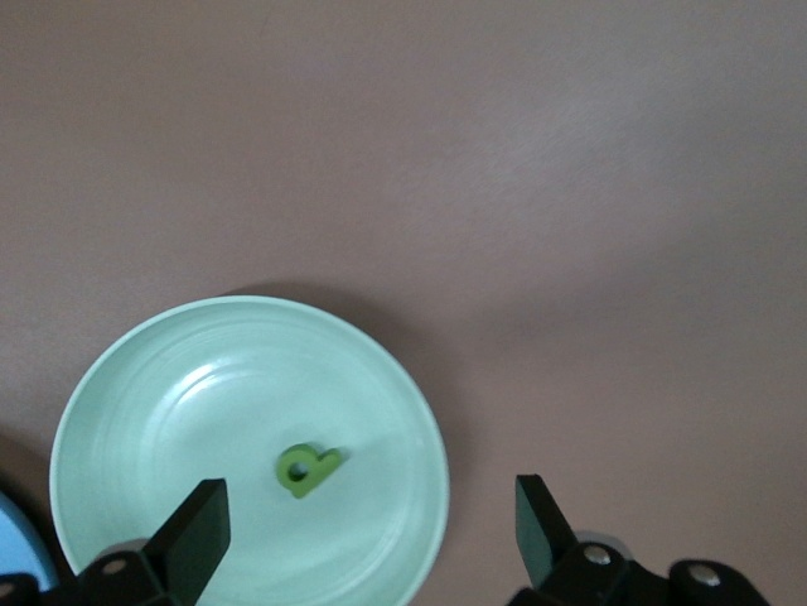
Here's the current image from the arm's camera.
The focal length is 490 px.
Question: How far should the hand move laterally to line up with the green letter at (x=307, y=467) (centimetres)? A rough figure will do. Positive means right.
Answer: -4

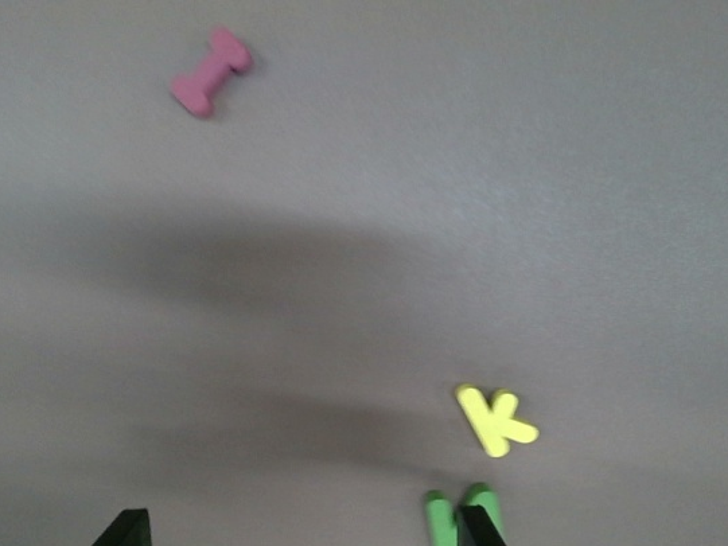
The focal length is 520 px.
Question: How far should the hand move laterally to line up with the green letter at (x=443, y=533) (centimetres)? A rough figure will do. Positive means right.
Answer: 6

